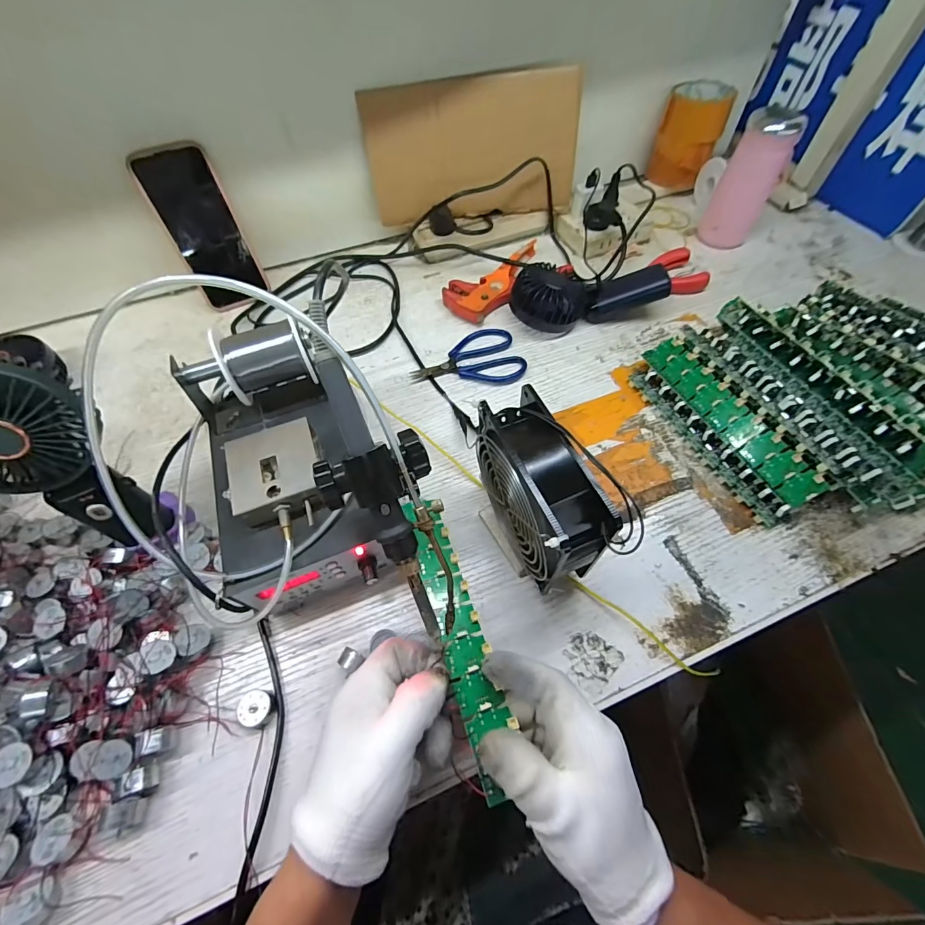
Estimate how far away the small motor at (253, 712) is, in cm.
29.4
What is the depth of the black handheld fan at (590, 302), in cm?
49.6
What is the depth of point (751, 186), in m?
0.503
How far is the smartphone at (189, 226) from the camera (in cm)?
49.7
